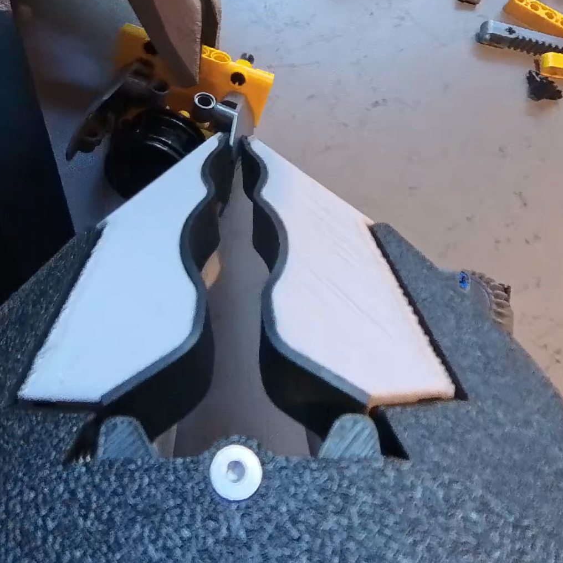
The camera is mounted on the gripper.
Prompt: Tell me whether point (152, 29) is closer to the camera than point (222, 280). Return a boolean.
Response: true

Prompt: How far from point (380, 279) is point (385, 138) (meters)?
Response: 0.118 metres

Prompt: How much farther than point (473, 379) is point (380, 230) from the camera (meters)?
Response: 0.024 metres

